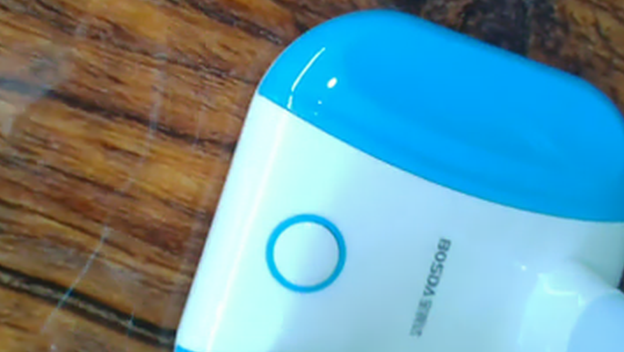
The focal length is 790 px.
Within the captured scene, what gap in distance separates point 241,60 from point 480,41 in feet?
0.279

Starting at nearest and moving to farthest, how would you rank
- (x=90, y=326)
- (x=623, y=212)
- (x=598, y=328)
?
(x=598, y=328), (x=90, y=326), (x=623, y=212)

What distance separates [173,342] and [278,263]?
0.178 feet

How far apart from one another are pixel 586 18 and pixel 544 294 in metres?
0.110

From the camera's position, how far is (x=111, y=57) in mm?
263

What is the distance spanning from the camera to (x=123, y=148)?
269mm

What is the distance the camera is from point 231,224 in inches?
10.33

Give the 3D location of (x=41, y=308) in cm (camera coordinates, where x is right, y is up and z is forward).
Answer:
(-9.2, -4.5, 26.9)

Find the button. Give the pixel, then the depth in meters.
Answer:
(306, 254), 0.259 meters

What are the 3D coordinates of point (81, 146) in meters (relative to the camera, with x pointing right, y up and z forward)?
(-0.077, 0.010, 0.265)

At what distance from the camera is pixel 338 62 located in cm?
26.0

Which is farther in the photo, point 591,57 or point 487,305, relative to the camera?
point 591,57

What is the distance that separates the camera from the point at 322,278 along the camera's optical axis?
26.1 centimetres

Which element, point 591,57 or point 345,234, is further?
point 591,57

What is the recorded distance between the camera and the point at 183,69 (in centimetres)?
26.9

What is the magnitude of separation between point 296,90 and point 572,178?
10.4 centimetres

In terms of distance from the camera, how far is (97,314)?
10.80 inches

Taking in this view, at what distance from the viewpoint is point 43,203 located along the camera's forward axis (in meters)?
0.264
